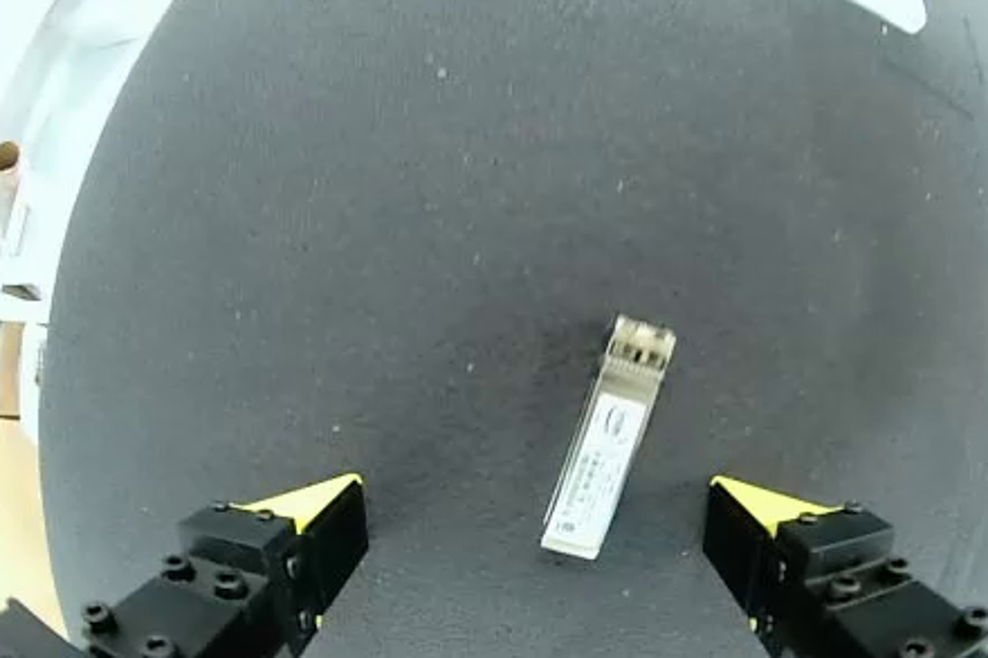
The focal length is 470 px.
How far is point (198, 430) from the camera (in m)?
0.110
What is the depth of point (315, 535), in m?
0.077
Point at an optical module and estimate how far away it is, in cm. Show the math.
Location: (607, 465)
Edges: (577, 429), (637, 450)
Span in the image = √((637 - 577)² + (450 - 429)²) = 64 px
Real span ≈ 1.4 cm
Depth = focal length · real span / span in the image = 470 · 1.4 / 64 = 10.3 cm
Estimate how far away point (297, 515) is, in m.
0.078
